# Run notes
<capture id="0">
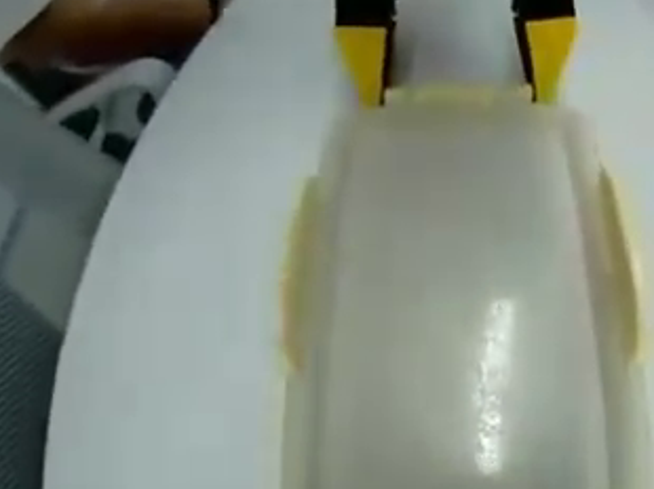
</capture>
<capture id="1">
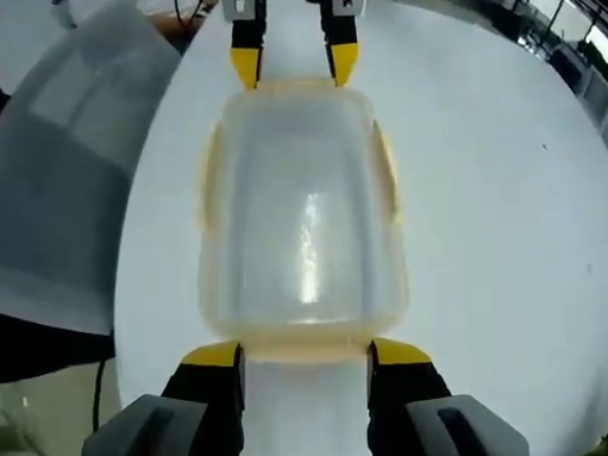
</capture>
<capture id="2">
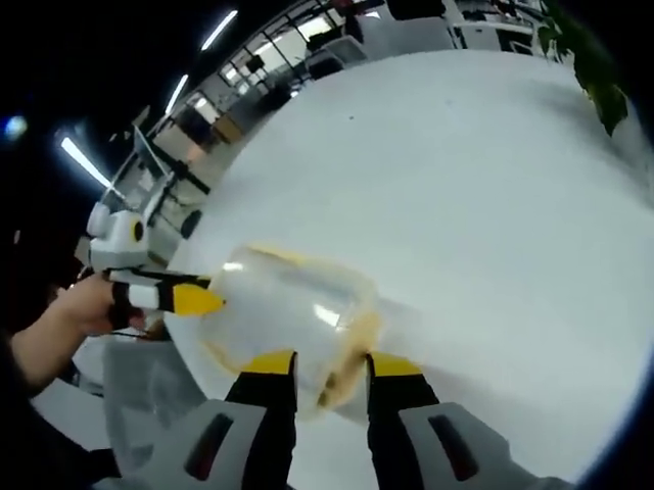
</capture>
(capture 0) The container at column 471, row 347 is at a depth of 12.8 cm.
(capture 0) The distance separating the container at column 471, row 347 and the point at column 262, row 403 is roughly 7.2 cm.
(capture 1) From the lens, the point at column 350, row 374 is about 16.7 cm away.
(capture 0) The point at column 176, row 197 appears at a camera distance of 21.3 cm.
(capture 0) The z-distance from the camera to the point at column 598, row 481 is 9.7 cm.
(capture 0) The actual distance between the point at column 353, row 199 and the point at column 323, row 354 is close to 6.3 cm.
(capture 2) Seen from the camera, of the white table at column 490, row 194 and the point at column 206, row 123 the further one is the point at column 206, row 123.
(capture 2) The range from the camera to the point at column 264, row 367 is 8.5 cm.
